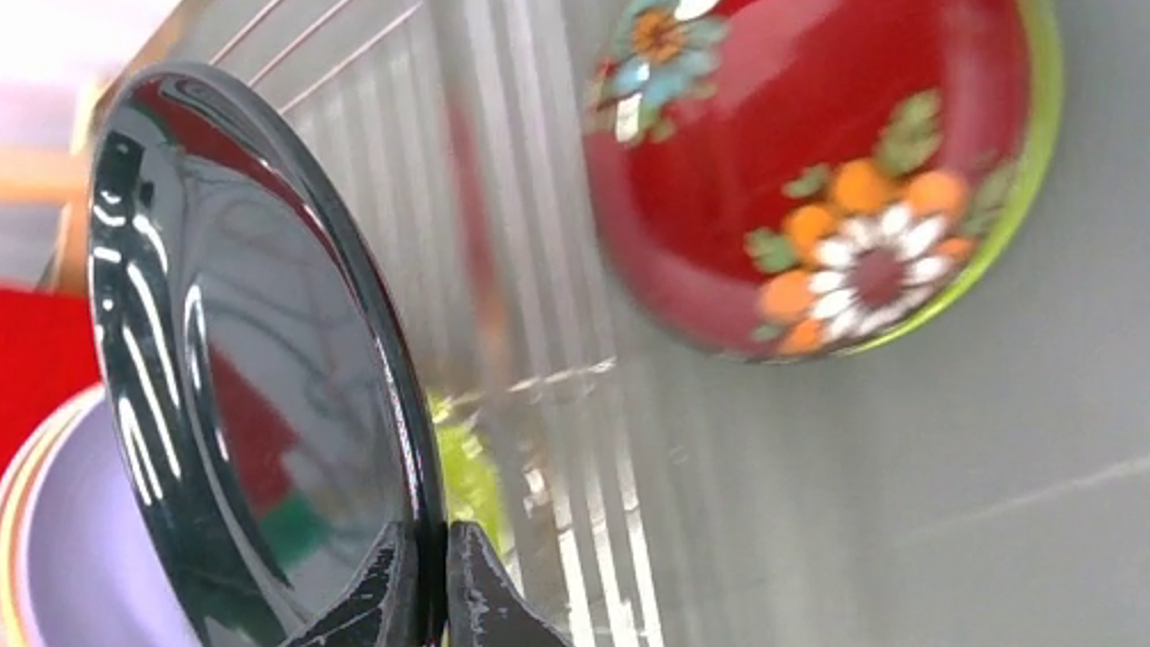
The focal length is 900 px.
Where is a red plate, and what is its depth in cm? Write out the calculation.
Location: (812, 156)
Edges: (588, 115), (1032, 115)
Apparent size = 1032 - 588 = 444 px
Physical size ~ 15.7 cm
Distance = focal length * physical size / apparent size = 900 * 15.7 / 444 = 31.8 cm
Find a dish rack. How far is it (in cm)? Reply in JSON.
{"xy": [410, 49], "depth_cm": 47.3}
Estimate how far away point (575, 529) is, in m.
0.42
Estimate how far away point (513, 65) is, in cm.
41.9
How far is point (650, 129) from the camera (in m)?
0.34
